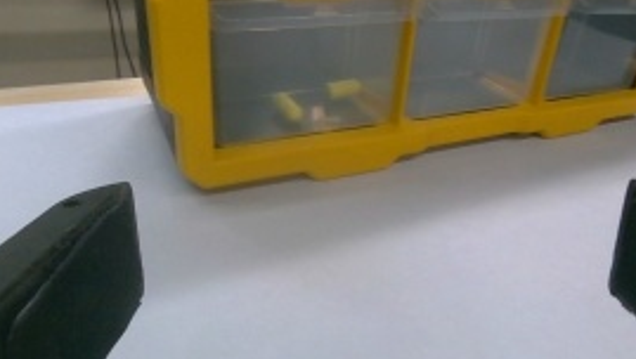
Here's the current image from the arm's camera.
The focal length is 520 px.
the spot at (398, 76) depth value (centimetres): 31.0
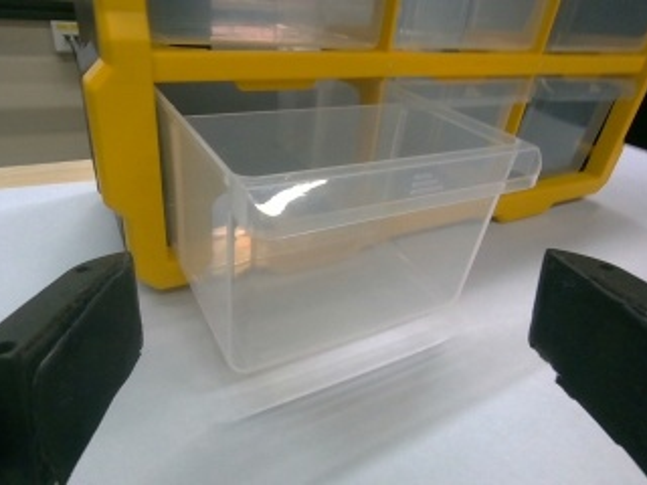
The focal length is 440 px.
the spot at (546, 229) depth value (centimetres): 34.3
